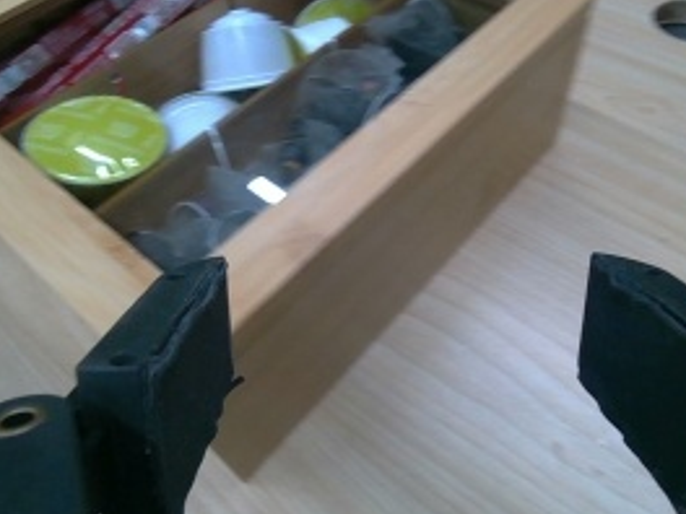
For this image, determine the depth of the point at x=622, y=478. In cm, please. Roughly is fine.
About 20 centimeters
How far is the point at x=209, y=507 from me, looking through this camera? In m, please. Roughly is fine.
About 0.21 meters
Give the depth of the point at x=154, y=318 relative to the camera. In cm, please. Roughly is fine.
About 8 centimeters
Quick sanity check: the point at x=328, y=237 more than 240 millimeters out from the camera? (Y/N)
N
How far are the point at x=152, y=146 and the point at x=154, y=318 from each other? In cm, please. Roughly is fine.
About 17 centimeters
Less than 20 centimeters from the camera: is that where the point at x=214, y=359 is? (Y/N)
Y
